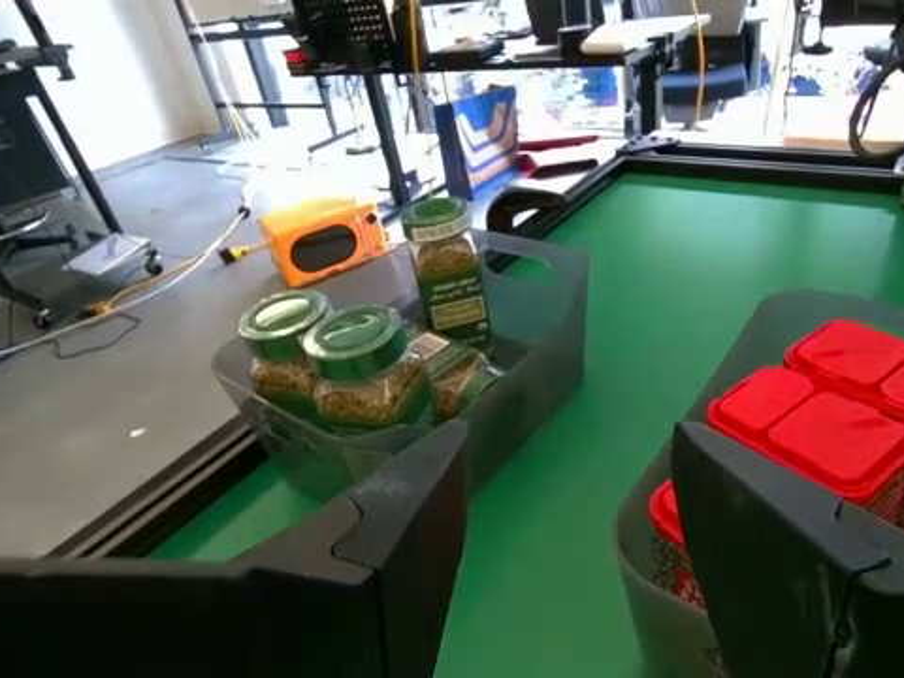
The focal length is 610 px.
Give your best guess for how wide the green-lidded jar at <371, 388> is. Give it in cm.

The real width of the green-lidded jar at <371, 388> is roughly 4.9 cm.

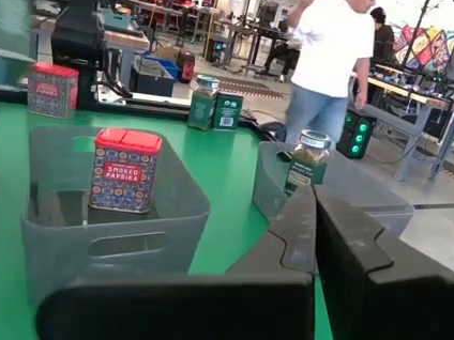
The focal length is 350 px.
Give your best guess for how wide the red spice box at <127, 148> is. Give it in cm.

The real width of the red spice box at <127, 148> is roughly 6.1 cm.

